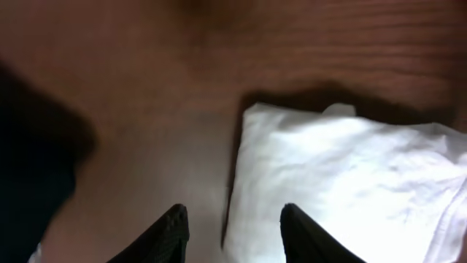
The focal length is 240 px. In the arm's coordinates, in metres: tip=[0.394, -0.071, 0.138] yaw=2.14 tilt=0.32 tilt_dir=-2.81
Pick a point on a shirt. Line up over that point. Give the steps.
Shirt: pixel (350, 182)
Spot straight below the gripper: (223, 143)
Gap right in the picture ~ 0.104 m
Gap up in the picture ~ -0.021 m
Picture right, in the arm's axes = (cos(yaw), sin(yaw)) = (cos(2.14), sin(2.14)) = (-0.539, 0.842)
Picture up, in the arm's axes = (-sin(yaw), cos(yaw)) = (-0.842, -0.539)
Move = gap right * picture right + gap up * picture up = 0.104 * (-0.539, 0.842) + (-0.021) * (-0.842, -0.539) = (-0.038, 0.099) m
Target = tip + move = (0.394, -0.071) + (-0.038, 0.099) = (0.356, 0.028) m
Length of the move = sqrt((-0.038)**2 + 0.099**2) = 0.106 m
Already lined up (within 0.02 m)? 0.106 >= 0.02, so no
